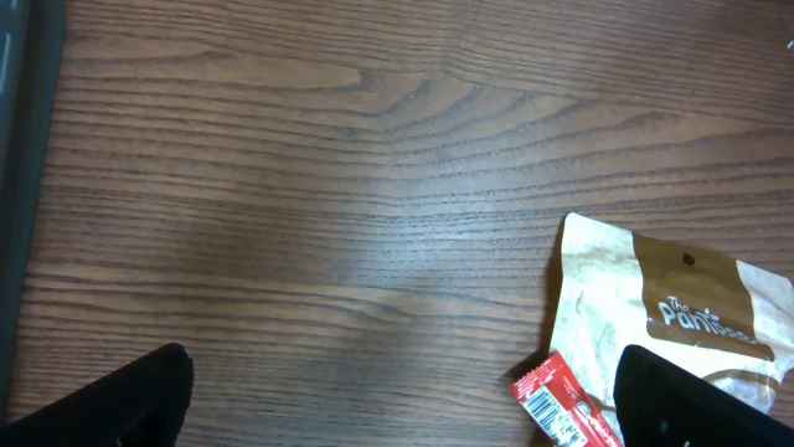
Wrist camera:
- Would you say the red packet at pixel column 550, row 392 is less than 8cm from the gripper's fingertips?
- no
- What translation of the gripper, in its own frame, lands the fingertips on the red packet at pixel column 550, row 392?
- 8.1cm right; 10.1cm down; 8.1cm forward
